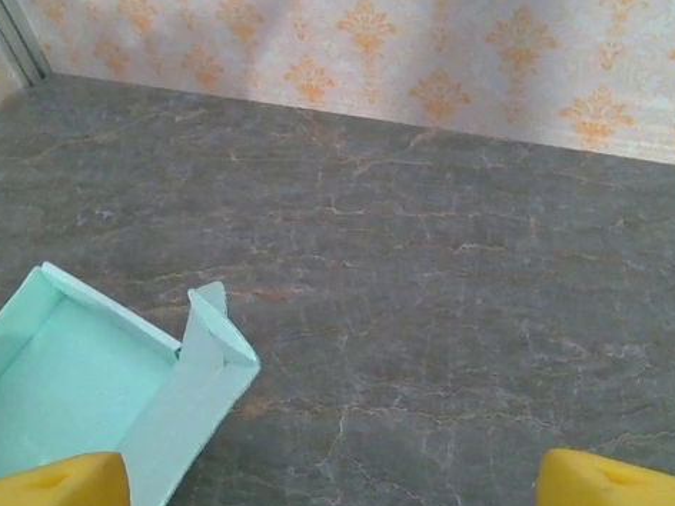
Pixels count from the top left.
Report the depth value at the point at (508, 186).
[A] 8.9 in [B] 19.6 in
[B] 19.6 in
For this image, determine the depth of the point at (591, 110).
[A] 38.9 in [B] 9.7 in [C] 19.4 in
[C] 19.4 in
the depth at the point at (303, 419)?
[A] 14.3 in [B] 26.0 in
[A] 14.3 in
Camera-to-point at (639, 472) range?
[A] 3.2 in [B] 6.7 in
[A] 3.2 in
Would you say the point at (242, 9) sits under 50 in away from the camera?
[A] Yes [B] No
[A] Yes
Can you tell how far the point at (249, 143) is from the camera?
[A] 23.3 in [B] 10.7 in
[A] 23.3 in
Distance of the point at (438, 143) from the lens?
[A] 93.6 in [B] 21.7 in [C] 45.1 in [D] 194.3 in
[B] 21.7 in
